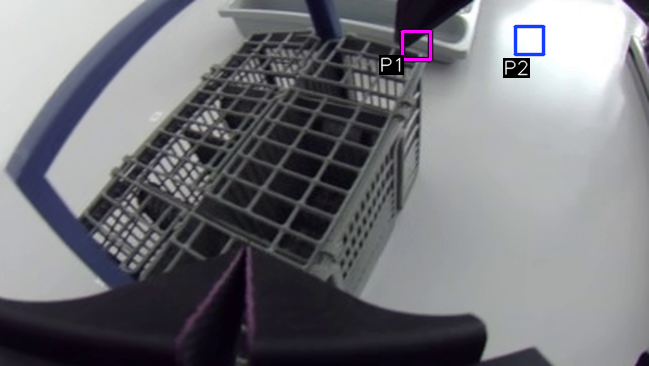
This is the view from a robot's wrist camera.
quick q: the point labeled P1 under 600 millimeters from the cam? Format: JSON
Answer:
{"estimate": true}
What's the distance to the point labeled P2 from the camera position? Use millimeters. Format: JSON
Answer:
{"estimate_mm": 415}
